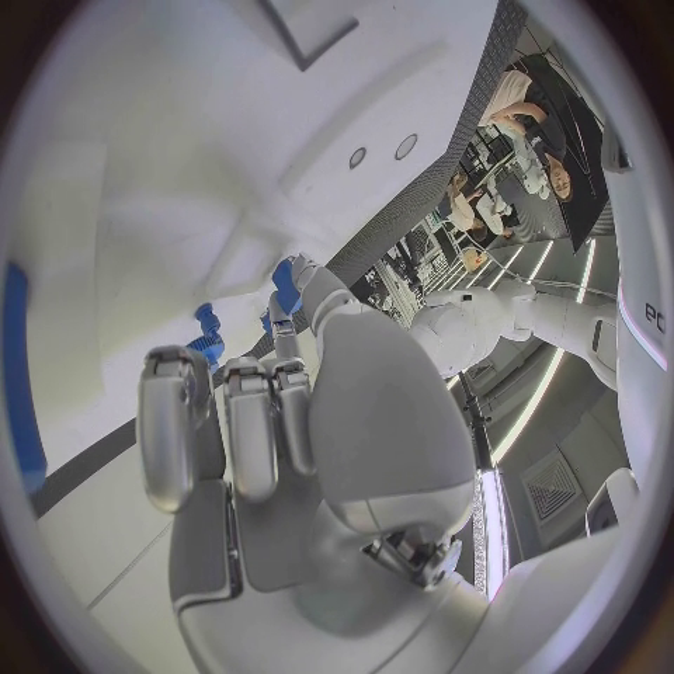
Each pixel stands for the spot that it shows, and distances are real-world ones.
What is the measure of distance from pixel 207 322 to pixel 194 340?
0.132ft

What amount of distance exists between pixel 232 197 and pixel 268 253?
0.190 feet

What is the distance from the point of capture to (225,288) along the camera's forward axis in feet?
0.39

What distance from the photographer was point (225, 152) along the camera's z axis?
0.161ft

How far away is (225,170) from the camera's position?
0.181 ft

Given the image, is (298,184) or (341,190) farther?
(341,190)

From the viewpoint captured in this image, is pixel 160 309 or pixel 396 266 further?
pixel 396 266

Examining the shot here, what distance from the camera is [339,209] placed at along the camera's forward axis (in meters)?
0.14

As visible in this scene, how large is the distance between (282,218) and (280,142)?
4.4 cm

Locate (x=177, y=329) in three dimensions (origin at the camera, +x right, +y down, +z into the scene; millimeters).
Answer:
(-107, -4, 108)

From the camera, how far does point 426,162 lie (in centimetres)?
15.4

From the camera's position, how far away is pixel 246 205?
0.255 ft

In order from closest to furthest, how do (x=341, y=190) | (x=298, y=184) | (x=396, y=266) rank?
(x=298, y=184)
(x=341, y=190)
(x=396, y=266)

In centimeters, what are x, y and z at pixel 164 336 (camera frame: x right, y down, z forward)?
(-11.2, 0.0, 10.0)

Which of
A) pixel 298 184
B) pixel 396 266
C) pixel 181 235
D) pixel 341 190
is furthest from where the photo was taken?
pixel 396 266

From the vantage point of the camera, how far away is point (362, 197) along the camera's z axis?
0.14 m

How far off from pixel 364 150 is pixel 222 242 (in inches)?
3.54

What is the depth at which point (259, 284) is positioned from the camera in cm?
15.3

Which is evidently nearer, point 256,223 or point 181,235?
point 181,235

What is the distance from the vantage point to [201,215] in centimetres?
6.3

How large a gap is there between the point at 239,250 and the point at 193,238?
33 millimetres

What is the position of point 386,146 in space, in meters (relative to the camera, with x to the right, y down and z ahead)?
(0.037, -0.100, 0.097)

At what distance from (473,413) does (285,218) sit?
2.510 ft
